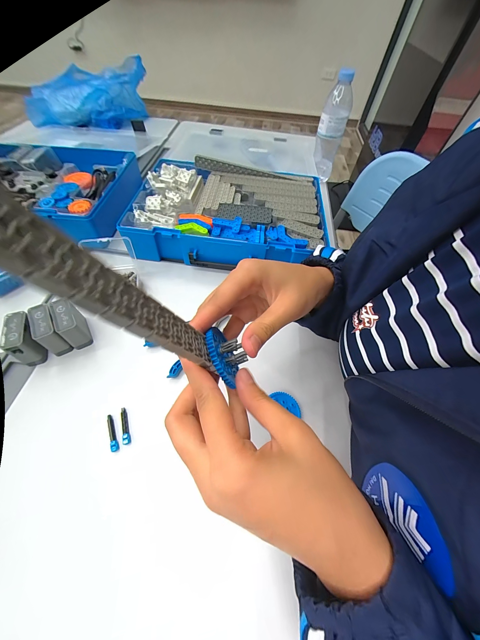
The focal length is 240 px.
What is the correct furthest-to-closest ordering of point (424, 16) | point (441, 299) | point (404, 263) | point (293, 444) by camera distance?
point (424, 16), point (404, 263), point (441, 299), point (293, 444)

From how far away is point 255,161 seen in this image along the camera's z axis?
676 mm

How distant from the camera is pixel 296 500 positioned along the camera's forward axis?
114 millimetres

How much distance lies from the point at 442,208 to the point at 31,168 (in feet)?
2.406

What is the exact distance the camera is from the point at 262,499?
4.44 inches

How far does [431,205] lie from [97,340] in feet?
1.356

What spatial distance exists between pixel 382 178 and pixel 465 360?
766 millimetres

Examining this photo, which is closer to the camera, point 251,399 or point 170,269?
point 251,399

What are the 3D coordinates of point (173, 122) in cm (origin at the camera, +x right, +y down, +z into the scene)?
(-22.7, -67.7, 81.1)

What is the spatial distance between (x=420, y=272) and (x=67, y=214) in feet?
1.658

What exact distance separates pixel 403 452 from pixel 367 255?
164 millimetres

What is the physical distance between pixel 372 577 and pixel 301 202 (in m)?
0.512

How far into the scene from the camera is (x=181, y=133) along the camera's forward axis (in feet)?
2.363

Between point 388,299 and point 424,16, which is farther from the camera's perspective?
point 424,16

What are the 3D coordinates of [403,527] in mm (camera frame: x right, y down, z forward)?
(108, 137, 156)

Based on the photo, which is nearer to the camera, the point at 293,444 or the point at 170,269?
the point at 293,444

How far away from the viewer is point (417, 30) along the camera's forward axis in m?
1.227

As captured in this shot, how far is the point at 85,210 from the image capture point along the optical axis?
0.412m

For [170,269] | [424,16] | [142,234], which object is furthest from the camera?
[424,16]

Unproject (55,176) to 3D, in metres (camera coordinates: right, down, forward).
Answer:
(-0.379, -0.293, 0.485)

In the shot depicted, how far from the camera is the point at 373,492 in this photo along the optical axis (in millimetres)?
185

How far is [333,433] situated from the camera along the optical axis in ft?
0.976

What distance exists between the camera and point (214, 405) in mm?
139
